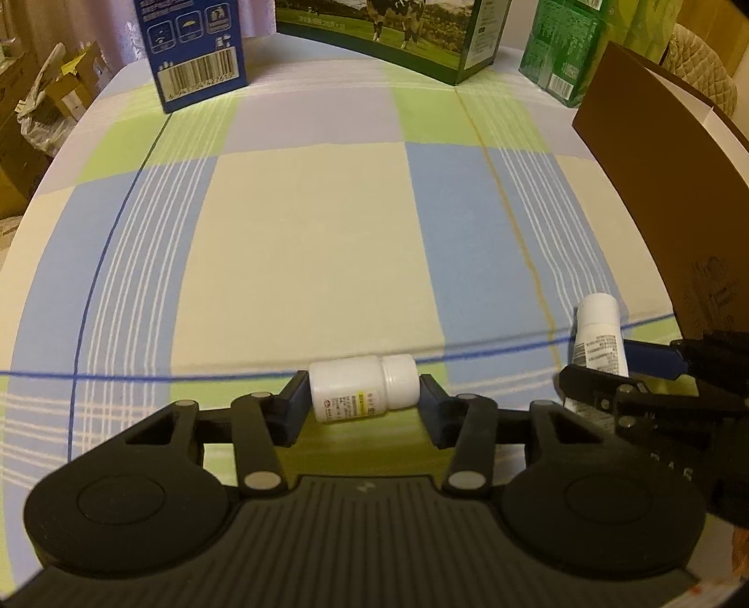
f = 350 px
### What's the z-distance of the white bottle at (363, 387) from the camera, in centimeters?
14.1

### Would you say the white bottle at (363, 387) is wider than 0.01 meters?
yes

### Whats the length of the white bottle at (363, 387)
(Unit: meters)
0.046

